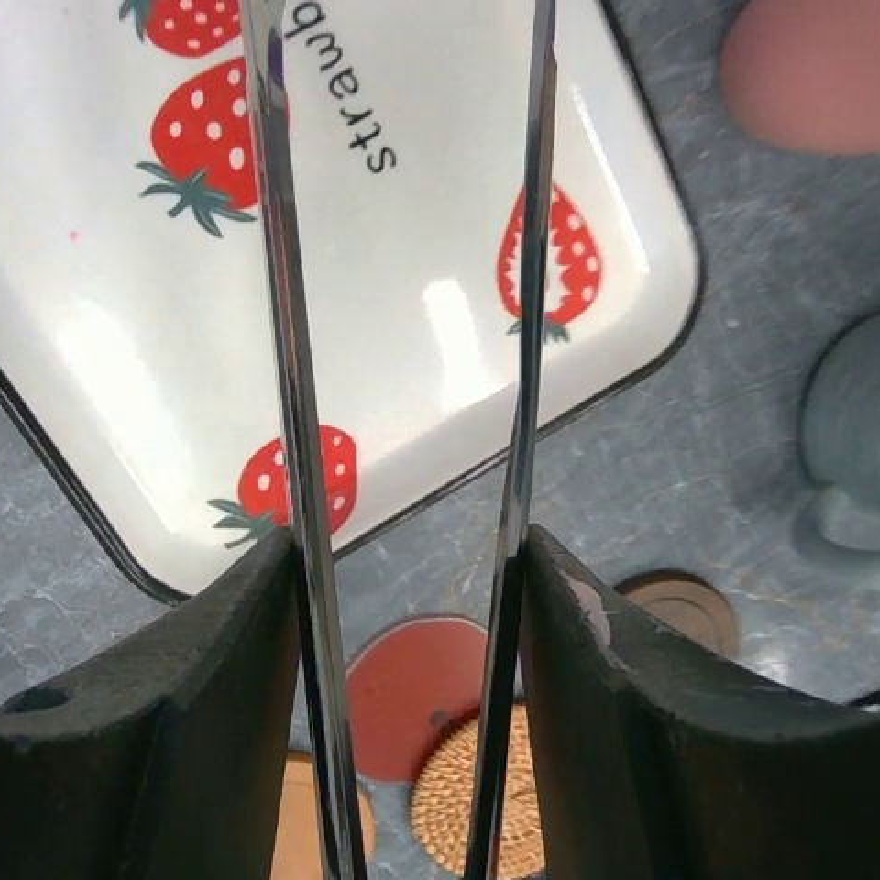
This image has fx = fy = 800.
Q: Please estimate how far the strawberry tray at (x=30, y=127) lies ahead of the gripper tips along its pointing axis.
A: 175mm
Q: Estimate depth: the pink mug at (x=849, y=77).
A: 258mm
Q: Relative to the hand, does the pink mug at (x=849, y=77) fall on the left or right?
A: Right
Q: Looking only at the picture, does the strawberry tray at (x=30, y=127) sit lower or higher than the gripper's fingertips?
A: Higher
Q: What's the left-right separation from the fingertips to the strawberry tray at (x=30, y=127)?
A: Left by 130mm
